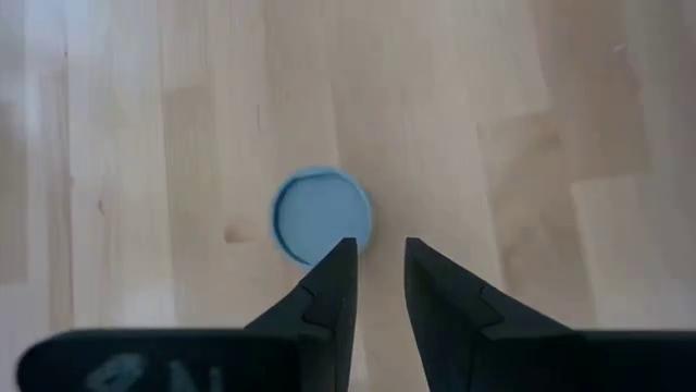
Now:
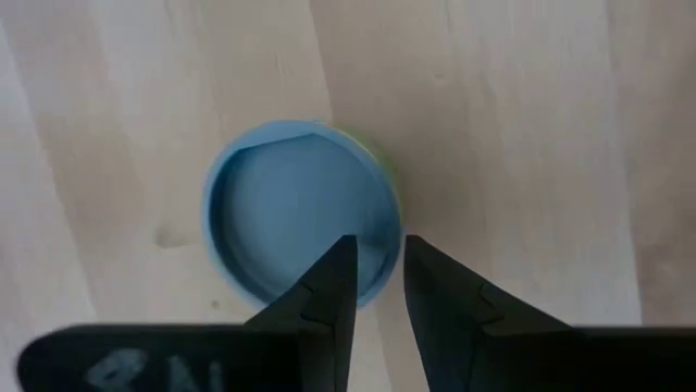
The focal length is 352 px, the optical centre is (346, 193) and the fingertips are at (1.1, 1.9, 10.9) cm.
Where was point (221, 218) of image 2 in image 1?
[278, 219]
